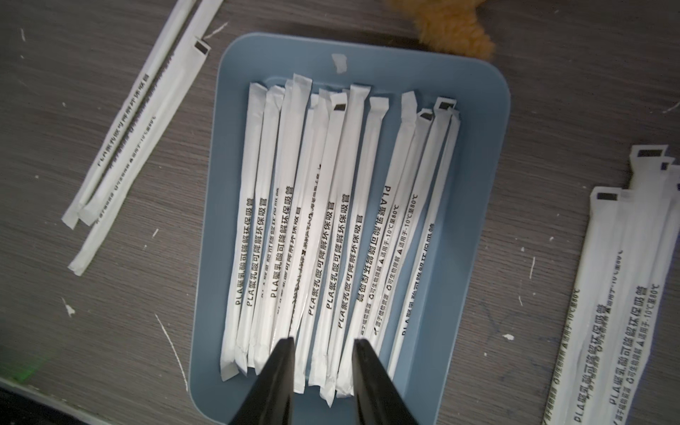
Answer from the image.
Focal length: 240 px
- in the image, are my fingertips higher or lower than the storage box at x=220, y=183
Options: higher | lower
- lower
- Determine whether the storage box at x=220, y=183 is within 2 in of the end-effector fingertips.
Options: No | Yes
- No
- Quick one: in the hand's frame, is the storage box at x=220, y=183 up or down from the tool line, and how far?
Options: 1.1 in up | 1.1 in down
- 1.1 in up
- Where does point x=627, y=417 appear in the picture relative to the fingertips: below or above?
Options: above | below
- below
